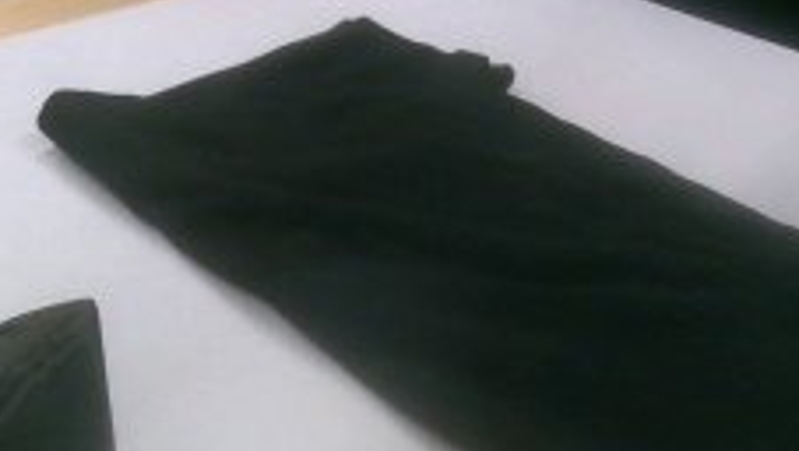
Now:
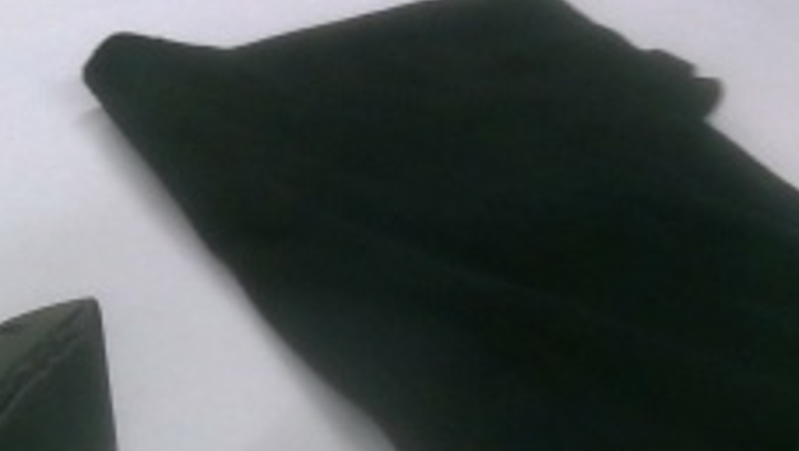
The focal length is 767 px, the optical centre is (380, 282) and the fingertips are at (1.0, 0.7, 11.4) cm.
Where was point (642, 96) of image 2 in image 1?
[456, 83]
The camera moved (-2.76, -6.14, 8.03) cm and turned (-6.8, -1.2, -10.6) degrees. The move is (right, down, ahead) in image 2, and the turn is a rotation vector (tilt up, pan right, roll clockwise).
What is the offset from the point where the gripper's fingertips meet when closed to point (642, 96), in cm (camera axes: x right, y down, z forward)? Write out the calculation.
In image 1: (456, 83)
Lens distortion: small
Without the rotation = (456, 83) rotated by (6.8, 1.2, 10.6) degrees = (521, 2)
Parallax in x = 521 - 642 = -121 px
Pixels from centre = 521 - 380 = 141 px
Depth = (focal length × move right - pixels from centre × move ahead) / parallax = (767 × (-2.76) - 141 × 8.03) / (-121) = (-2116.92 - 1132.23) / (-121) = -3249.15 / (-121) = 26.9 cm
Right of the camera = (x - centre x) × depth / focal length = (642 - 380) × 26.9 / 767 = 9.2 cm
Down from the camera = (y - centre y) × depth / focal length = (96 - 282) × 26.9 / 767 = -6.5 cm
Offset = (right, down, depth) - fingertips = (9.2, -6.5, 26.9) - (1.0, 0.7, 11.4) = (8.2, -7.2, 15.5) cm
Is that point where the fingertips would close? no
